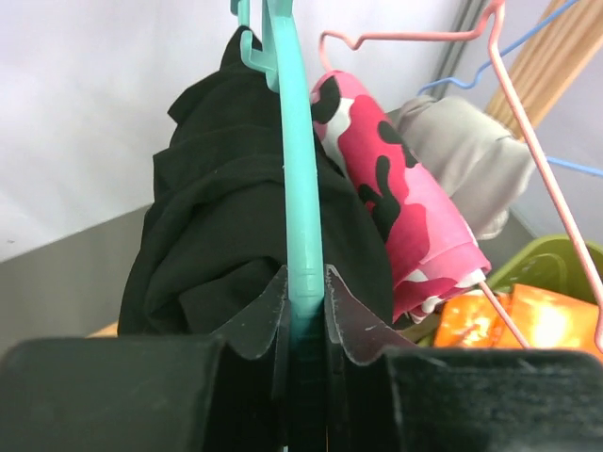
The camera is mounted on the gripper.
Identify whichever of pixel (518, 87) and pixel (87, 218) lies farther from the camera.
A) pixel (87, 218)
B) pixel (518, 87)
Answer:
A) pixel (87, 218)
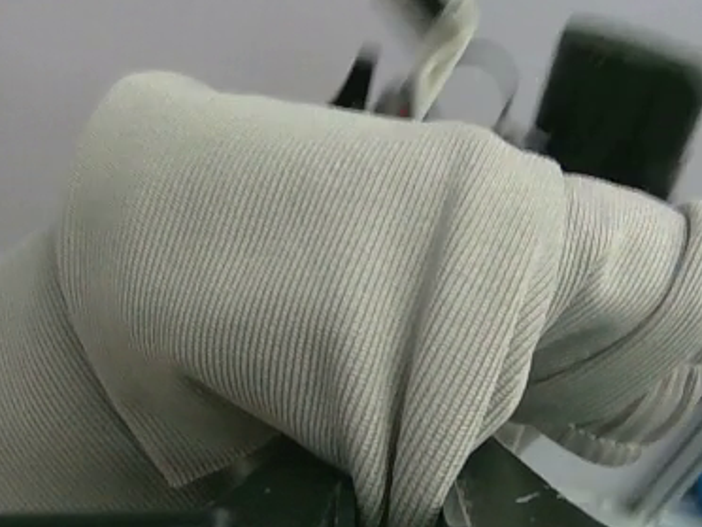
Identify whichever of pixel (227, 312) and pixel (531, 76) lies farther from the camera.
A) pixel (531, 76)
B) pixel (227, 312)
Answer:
A) pixel (531, 76)
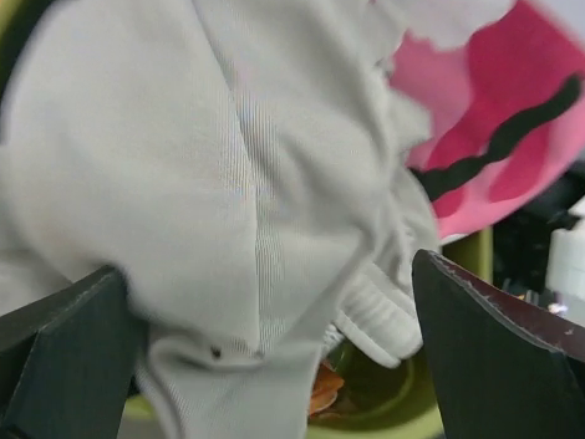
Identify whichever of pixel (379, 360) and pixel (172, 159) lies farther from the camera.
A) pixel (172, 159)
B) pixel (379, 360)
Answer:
B) pixel (379, 360)
